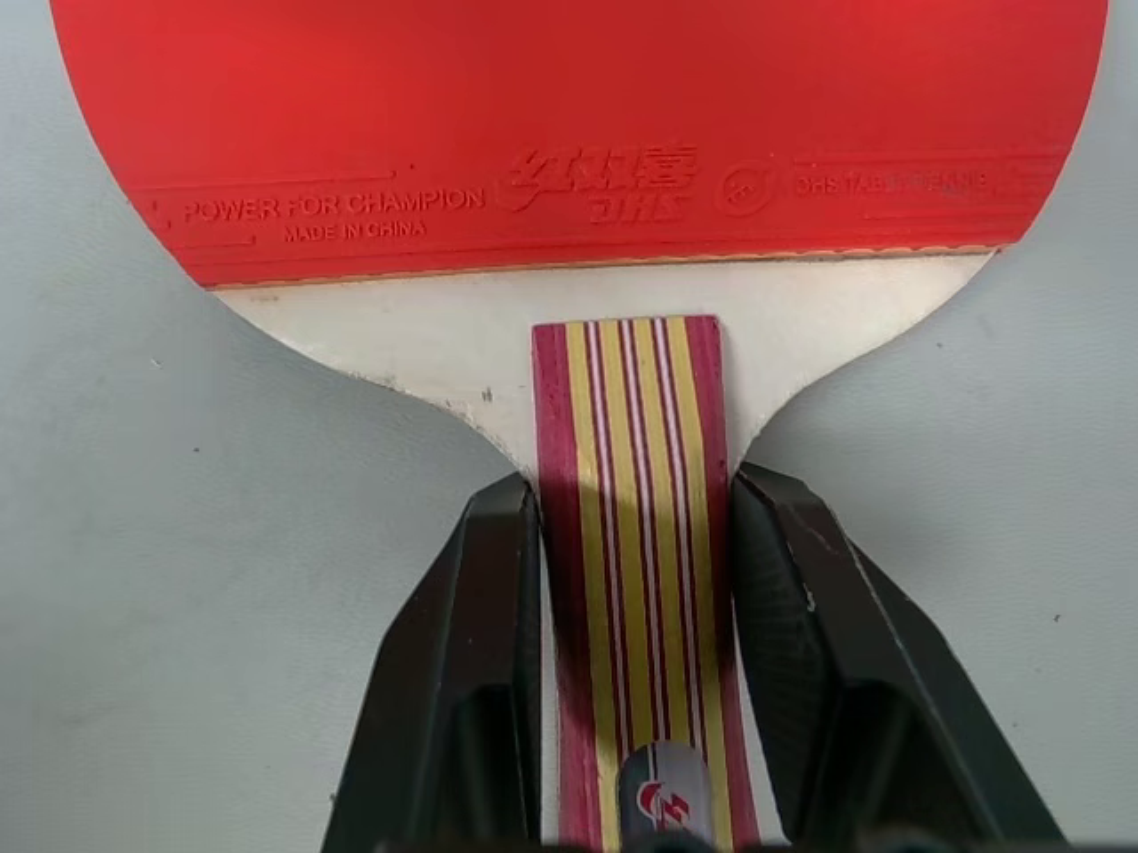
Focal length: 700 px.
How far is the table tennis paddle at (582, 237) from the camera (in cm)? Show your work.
Physical size ≈ 12.2 cm
Opposite edges: (157, 237), (1019, 237)
Size in pixels = 1019 - 157 = 862 px
Depth = focal length · physical size / size in pixels = 700 · 12.2 / 862 = 9.9 cm
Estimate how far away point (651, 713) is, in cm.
8.6
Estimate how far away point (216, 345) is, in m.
0.11
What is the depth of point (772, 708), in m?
0.07
